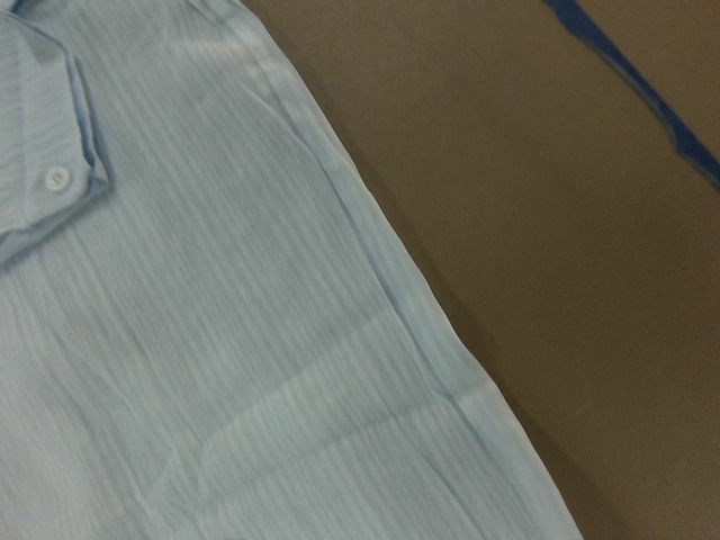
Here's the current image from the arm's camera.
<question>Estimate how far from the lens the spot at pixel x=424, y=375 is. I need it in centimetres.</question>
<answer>~21.7 centimetres</answer>
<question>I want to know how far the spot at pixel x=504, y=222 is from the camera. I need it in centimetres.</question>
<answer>~21.4 centimetres</answer>
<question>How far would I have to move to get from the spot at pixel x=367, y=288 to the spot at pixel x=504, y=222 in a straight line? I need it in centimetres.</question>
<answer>~6.3 centimetres</answer>
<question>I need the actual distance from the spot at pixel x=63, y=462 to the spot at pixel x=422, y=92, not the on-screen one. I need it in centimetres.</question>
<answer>~23.7 centimetres</answer>
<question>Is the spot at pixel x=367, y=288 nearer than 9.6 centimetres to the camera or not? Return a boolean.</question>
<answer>false</answer>
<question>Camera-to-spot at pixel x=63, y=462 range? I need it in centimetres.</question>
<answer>~24.5 centimetres</answer>
